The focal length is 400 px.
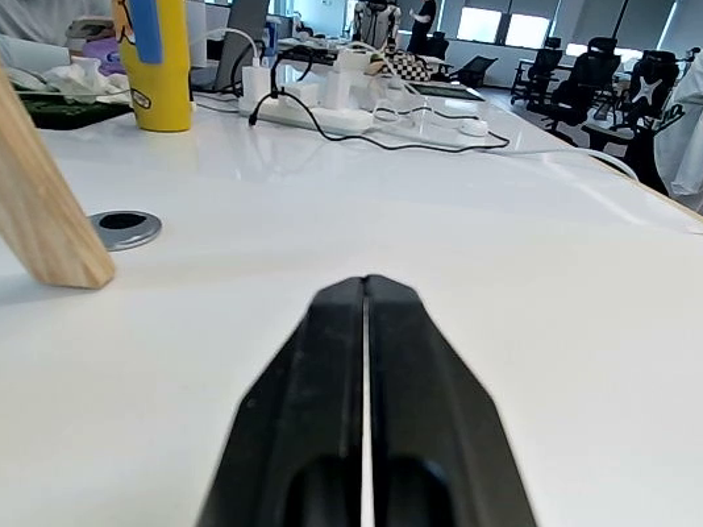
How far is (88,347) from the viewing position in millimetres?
184

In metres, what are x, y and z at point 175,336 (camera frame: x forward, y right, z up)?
(0.195, -0.086, -0.036)

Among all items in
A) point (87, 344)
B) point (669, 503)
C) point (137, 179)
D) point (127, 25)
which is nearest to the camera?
point (669, 503)

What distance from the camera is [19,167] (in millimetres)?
170

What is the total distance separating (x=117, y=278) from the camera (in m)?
0.233

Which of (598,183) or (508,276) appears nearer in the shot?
(508,276)

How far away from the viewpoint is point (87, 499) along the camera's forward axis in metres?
0.125

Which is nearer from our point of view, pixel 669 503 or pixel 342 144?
pixel 669 503

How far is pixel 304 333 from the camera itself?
0.241 feet

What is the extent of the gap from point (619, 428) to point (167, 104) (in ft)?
1.897

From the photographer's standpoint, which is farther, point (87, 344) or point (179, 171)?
point (179, 171)

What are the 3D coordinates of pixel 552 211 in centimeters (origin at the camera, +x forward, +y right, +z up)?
(41.5, 20.8, 5.4)

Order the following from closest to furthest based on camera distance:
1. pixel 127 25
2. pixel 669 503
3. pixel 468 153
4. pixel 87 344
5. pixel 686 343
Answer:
1. pixel 669 503
2. pixel 87 344
3. pixel 686 343
4. pixel 127 25
5. pixel 468 153

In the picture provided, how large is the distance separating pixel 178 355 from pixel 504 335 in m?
0.169

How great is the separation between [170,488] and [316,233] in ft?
0.683

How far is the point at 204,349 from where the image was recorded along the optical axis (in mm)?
190

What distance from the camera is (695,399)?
19.0 cm

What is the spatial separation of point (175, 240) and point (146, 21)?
1.116ft

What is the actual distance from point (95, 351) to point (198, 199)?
7.58 inches

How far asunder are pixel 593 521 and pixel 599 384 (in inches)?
3.04

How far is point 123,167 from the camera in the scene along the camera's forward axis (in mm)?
398

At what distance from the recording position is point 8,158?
167mm

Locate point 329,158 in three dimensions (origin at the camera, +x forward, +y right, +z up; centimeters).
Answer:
(51.2, -2.8, 13.3)
